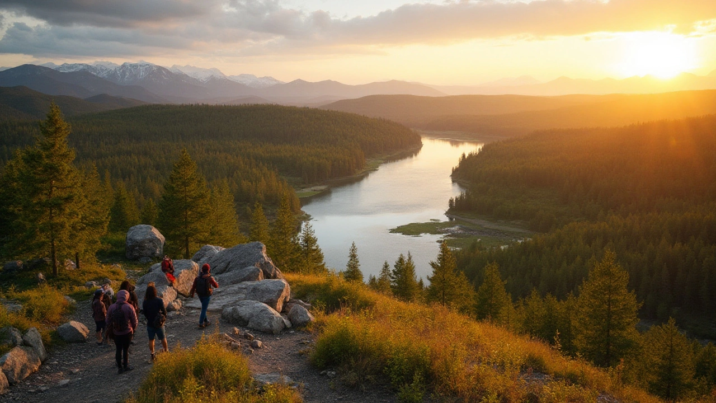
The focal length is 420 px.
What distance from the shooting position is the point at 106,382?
11883mm

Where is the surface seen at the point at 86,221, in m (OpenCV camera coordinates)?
(-17.95, 1.35, 27.88)

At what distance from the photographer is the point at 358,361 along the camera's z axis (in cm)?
1180

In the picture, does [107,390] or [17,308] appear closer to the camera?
[107,390]

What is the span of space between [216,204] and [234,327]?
118 feet

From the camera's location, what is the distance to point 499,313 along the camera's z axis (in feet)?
128

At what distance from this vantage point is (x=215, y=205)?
4859cm

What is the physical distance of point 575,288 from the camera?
62094mm

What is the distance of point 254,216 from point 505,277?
1558 inches

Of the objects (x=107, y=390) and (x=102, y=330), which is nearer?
(x=107, y=390)

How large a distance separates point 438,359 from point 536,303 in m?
35.9

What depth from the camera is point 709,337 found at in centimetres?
5712

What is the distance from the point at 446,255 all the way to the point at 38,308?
101 ft

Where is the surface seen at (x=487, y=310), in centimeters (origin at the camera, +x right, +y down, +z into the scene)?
(1222, 1032, 3978)

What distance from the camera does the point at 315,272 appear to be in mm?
43188

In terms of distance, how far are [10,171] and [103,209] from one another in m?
8.43

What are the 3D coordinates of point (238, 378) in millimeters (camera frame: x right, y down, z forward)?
(-3031, 4494, 10703)

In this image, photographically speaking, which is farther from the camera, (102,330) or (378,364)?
(102,330)

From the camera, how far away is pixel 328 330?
12820 mm

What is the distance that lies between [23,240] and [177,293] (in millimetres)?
12503

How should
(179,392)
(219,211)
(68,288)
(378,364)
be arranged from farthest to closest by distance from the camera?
1. (219,211)
2. (68,288)
3. (378,364)
4. (179,392)

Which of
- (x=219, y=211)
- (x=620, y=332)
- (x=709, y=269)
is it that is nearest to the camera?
(x=620, y=332)

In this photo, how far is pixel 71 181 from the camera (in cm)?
2623
